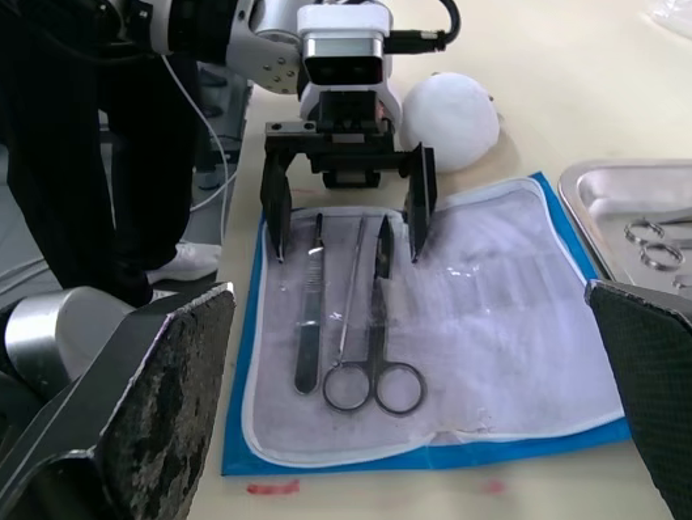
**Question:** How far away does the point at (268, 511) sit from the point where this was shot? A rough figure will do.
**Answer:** I'd estimate 196 mm.

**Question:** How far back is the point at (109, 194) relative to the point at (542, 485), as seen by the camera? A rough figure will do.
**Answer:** 669 mm behind.

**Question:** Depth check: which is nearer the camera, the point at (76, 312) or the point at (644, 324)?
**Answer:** Looks like the point at (644, 324).

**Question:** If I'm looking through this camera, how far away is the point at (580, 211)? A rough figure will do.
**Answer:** Roughly 314 mm from the viewpoint.

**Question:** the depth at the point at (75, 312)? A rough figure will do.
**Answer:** About 392 mm.

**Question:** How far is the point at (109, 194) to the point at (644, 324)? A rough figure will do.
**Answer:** roughly 920 mm

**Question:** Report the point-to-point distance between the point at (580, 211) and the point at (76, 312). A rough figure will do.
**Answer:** ~368 mm

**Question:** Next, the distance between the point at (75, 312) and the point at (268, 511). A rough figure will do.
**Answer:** Best guess: 270 mm.

